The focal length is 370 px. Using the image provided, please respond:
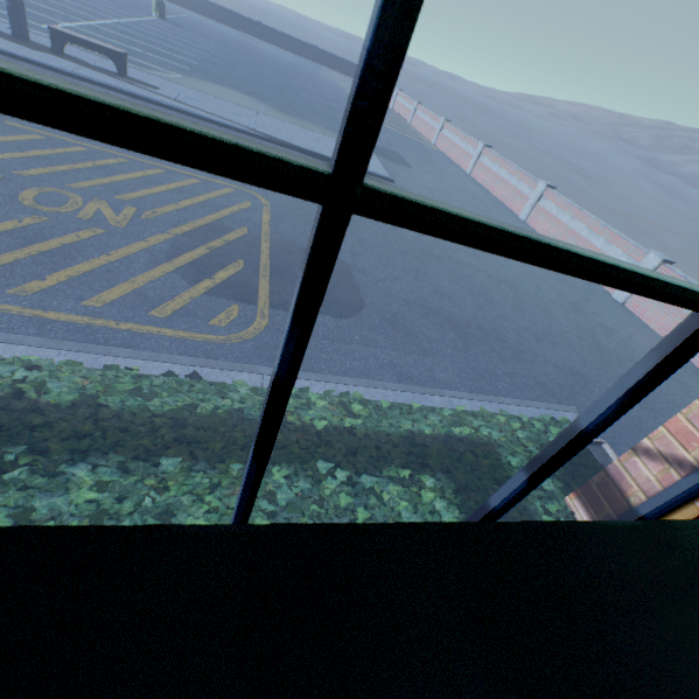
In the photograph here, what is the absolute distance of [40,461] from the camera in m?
1.67

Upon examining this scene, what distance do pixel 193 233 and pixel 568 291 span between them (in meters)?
9.59

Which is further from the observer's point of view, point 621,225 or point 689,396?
point 621,225

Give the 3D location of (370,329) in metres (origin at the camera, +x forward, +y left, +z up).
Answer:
(5.60, -0.32, 0.29)

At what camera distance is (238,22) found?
136ft

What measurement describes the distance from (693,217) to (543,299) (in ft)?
245

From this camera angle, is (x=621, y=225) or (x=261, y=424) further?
(x=621, y=225)

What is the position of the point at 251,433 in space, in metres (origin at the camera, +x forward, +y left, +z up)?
(2.15, 0.56, -0.49)

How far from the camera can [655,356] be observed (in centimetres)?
112

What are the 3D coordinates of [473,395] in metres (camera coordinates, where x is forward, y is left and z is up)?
(5.00, -1.67, -0.62)

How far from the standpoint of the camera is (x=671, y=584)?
30.4 inches

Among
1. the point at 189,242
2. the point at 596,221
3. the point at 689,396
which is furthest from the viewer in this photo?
the point at 596,221

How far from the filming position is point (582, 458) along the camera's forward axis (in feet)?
9.72

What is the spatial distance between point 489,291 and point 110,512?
322 inches

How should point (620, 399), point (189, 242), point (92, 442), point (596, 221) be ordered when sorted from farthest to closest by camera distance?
1. point (596, 221)
2. point (189, 242)
3. point (92, 442)
4. point (620, 399)

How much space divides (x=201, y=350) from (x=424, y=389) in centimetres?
271

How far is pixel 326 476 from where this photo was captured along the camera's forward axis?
2099mm

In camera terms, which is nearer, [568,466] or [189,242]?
[568,466]

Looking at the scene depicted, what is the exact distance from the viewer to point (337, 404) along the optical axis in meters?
2.50

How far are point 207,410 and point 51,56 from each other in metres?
13.8

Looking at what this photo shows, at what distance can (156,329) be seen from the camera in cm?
420

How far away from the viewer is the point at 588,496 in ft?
7.84

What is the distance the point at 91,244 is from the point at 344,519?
5057 millimetres
